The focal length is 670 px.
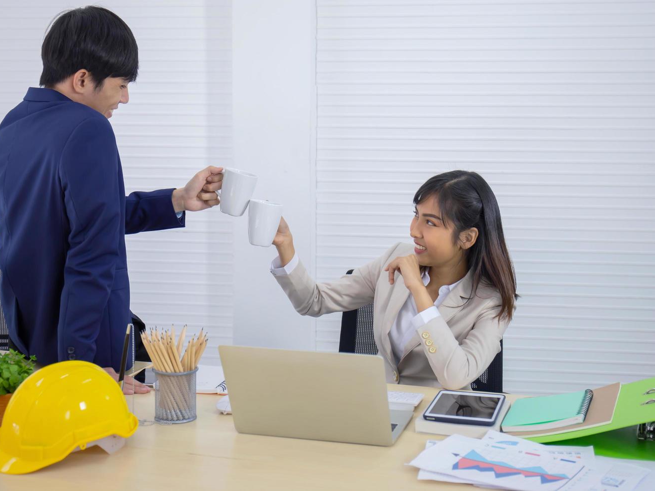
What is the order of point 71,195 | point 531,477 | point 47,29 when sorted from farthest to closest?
point 47,29 → point 71,195 → point 531,477

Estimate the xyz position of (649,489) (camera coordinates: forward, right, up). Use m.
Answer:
(1.11, 0.53, -0.40)

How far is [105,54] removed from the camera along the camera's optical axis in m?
1.67

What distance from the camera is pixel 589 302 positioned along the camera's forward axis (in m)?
2.94

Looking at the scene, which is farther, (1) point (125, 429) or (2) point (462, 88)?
(2) point (462, 88)

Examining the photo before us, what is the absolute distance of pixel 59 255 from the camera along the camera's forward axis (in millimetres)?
1659

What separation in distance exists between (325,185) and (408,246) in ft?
3.15

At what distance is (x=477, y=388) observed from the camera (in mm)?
2001

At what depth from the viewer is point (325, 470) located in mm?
1208

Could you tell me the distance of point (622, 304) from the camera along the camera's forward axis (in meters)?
2.92

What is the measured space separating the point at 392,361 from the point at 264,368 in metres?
0.80

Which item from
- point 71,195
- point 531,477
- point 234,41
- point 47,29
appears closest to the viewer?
point 531,477

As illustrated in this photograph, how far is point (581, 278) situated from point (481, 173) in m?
0.63

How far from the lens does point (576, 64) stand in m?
2.86

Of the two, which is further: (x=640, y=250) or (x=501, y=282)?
(x=640, y=250)

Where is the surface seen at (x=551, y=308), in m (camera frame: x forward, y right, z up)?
(2.98, 0.99, -0.28)

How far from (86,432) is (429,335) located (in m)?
0.88

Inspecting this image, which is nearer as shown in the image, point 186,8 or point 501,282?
point 501,282

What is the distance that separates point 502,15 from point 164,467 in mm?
2409

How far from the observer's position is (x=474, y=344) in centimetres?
184

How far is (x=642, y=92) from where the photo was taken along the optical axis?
9.33ft

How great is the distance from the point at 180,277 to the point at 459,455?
7.34 ft

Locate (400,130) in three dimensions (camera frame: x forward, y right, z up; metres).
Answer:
(3.01, 0.32, 0.51)
